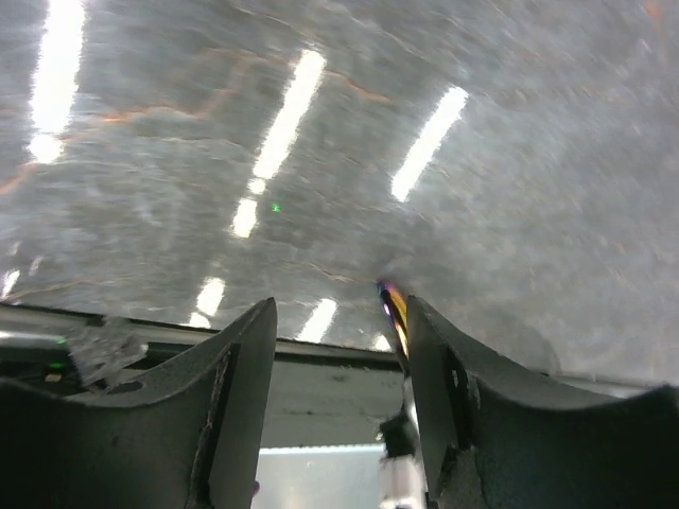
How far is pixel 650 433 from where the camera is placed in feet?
0.124

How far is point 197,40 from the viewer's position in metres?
0.180

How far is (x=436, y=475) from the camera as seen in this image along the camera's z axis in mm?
108

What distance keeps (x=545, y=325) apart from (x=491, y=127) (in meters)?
0.255

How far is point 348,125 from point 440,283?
0.160 meters

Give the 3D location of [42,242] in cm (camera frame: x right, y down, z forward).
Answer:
(-15.6, -0.7, 21.1)

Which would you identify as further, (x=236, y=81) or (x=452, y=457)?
(x=236, y=81)

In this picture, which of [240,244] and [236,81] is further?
[240,244]

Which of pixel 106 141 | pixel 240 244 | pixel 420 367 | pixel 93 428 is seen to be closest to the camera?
pixel 93 428

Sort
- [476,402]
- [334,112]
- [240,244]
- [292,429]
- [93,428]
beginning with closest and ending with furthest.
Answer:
[93,428]
[476,402]
[334,112]
[240,244]
[292,429]

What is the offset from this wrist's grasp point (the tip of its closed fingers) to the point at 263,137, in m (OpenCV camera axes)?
(-0.041, -0.080, 0.066)

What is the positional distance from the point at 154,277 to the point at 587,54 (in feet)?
0.959

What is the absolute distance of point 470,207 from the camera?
29.3 centimetres

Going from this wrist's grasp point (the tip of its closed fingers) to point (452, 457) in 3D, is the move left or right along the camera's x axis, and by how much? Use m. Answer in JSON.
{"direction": "right", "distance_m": 0.026}

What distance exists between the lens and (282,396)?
35.0cm

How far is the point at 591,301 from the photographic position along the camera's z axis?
43.0 centimetres

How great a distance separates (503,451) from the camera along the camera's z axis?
0.063 m

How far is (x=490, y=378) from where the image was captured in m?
0.081

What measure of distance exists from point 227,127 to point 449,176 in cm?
14.2

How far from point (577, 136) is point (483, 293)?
0.468 ft

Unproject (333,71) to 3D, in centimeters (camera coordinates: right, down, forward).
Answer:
(-0.6, -9.2, 20.7)

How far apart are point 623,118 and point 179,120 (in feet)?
0.955

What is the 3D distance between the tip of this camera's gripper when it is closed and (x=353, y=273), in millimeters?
146

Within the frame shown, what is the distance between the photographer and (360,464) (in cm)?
47.5

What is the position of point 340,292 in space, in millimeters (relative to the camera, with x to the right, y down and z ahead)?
(-4, 26, 301)

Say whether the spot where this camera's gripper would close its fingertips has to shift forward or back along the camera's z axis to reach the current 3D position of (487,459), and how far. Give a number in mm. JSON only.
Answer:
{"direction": "back", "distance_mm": 79}
